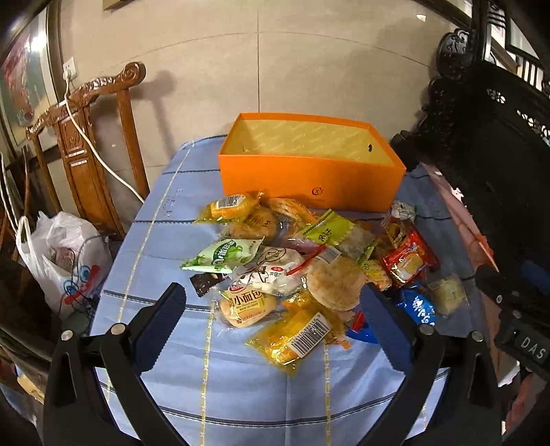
the point at column 437, row 253 observed depth (cm): 35.3
distant one of the point at column 294, row 196, the point at column 302, row 99: point at column 302, row 99
closer one (the point at column 193, row 239, the point at column 327, row 226): point at column 327, row 226
3D dist the point at column 136, row 166 to the point at column 193, row 239 (cm): 30.2
the point at column 286, row 123 observed depth (cm): 48.4
the point at column 136, row 166 z-depth (cm): 46.2
the point at column 302, row 99–the point at column 294, row 196 distance (cm): 31.6
